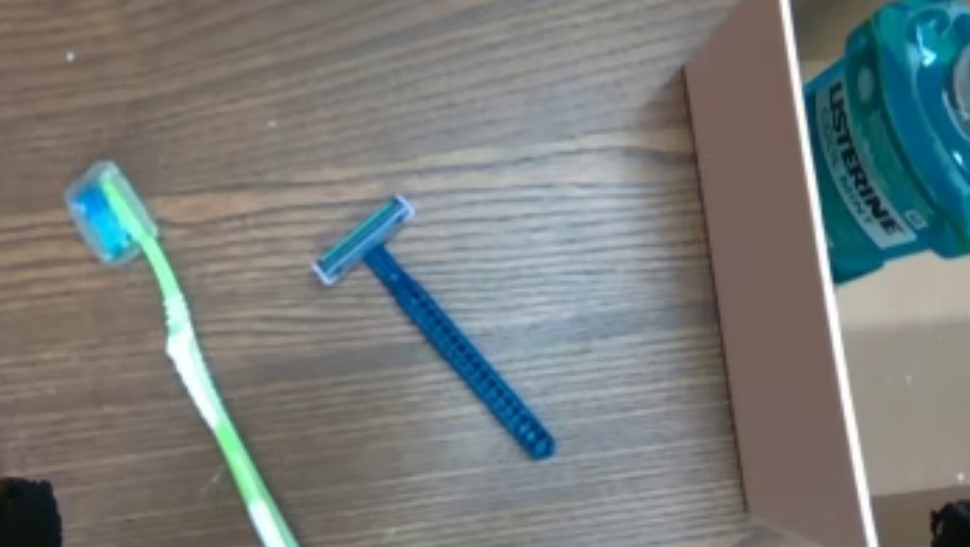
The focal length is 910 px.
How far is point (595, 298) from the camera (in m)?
0.365
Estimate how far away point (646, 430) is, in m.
0.357
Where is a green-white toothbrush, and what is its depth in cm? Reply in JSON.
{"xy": [107, 208], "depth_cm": 34.9}
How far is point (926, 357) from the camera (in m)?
0.368
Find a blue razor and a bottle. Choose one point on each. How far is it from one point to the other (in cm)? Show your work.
Blue razor: pixel (363, 248), depth ≈ 34.5 cm
Bottle: pixel (943, 105), depth ≈ 24.4 cm
Gap in the image plane ≈ 17.5 cm
Depth gap = 34.5 − 24.4 = 10.1 cm
Distance = √(gap in the image plane² + depth gap²) = √(17.5² + 10.1²) = 20.2 cm
